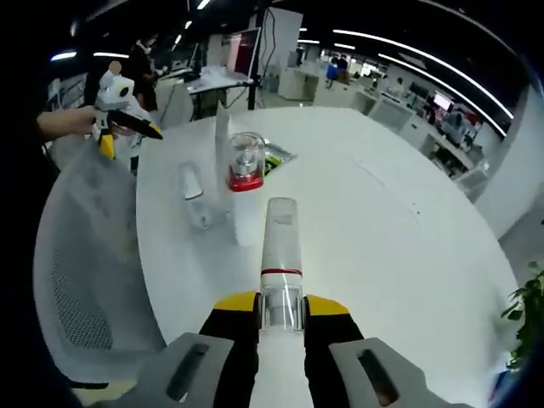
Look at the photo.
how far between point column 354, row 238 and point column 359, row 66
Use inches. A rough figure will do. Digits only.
229
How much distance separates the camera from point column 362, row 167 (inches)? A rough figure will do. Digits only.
19
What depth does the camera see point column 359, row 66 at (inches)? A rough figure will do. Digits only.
142
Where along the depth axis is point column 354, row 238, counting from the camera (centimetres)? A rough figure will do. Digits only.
31
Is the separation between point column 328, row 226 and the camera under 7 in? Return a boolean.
False
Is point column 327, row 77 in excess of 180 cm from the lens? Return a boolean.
True
